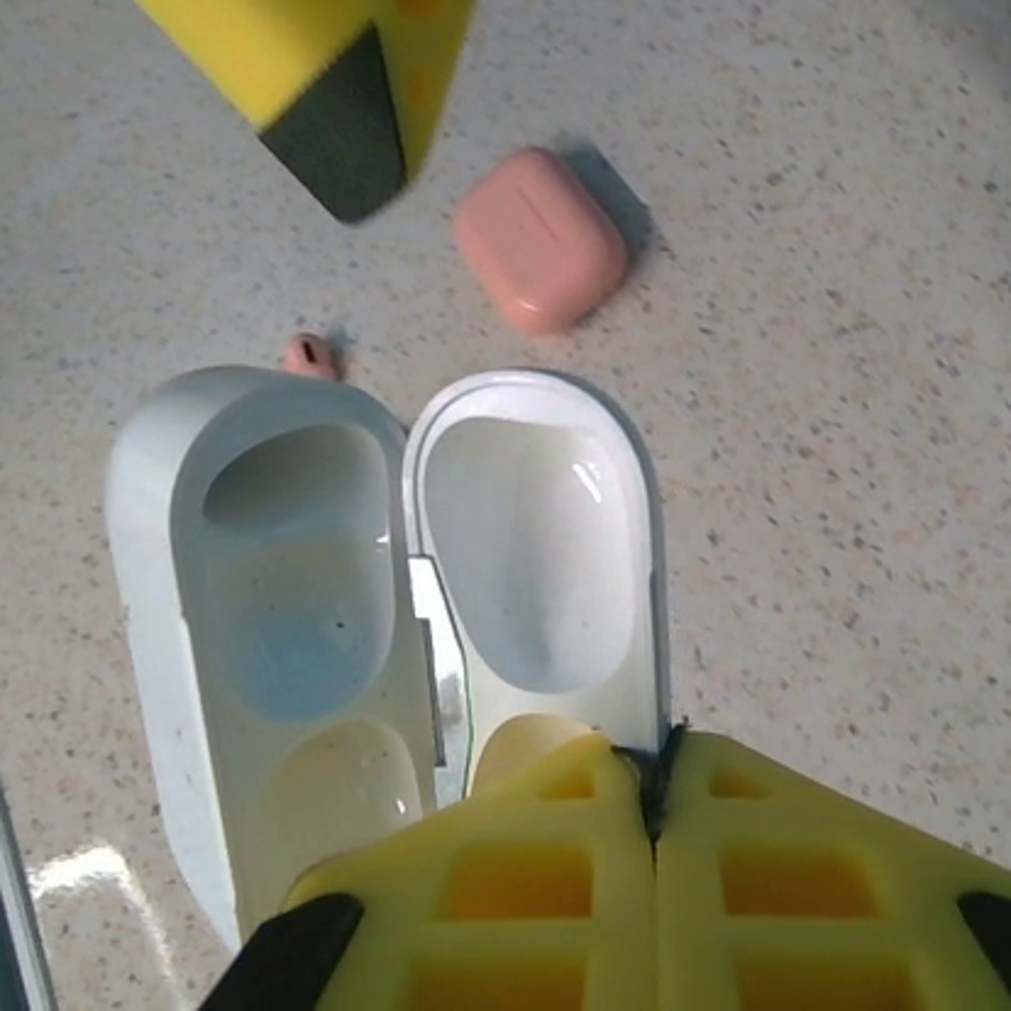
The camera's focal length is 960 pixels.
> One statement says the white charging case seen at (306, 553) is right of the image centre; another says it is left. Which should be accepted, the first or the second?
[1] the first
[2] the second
2
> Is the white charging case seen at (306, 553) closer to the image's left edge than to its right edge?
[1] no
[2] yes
2
